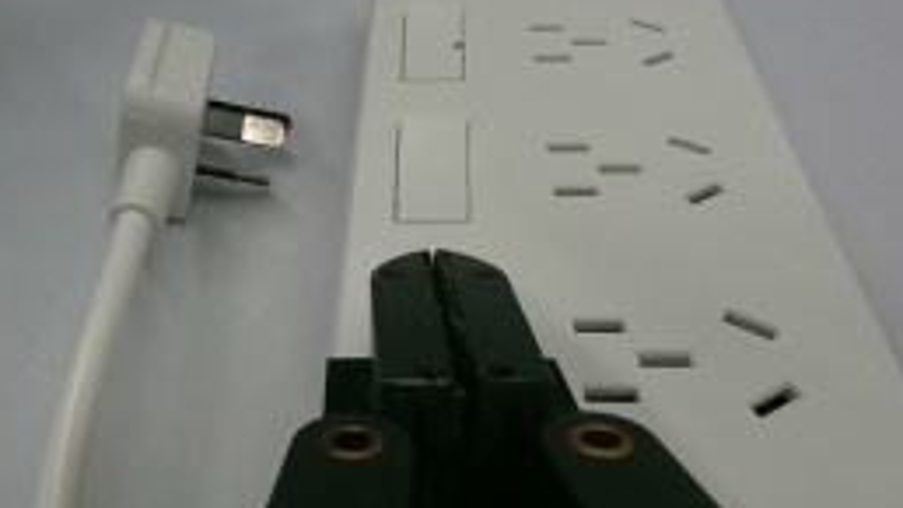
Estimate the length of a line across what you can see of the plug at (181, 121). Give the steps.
Real span ≈ 3.7 cm
Edges: (120, 117), (288, 130)
Span in pixels = √((288 − 120)² + (130 − 117)²) = 169 px
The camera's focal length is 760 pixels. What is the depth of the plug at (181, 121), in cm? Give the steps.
Distance = focal length × real span / span in pixels = 760 × 3.7 / 169 = 16.6 cm
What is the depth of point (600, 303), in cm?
12.3
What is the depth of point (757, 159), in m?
0.144
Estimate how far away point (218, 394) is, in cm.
14.5
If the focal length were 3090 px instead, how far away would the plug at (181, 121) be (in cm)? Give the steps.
Distance = focal length × real span / span in pixels = 3090 × 3.7 / 169 = 67.7 cm
